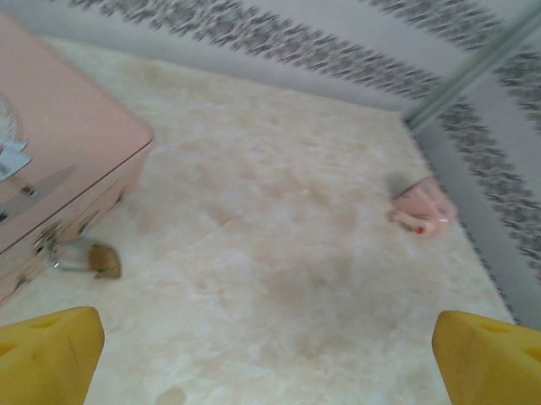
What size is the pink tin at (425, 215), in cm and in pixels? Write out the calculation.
True span ≈ 8.5 cm
Endpoints: (406, 191), (440, 234)
Span in the image = √((440 - 406)² + (234 - 191)²) = 55 px
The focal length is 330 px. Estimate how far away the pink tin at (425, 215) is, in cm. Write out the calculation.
Distance = focal length · true span / span in the image = 330 · 8.5 / 55 = 51.0 cm
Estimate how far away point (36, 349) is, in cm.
6.9
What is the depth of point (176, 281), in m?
0.325
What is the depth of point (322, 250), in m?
0.436
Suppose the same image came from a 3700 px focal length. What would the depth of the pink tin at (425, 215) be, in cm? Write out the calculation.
Distance = focal length · true span / span in the image = 3700 · 8.5 / 55 = 571.8 cm
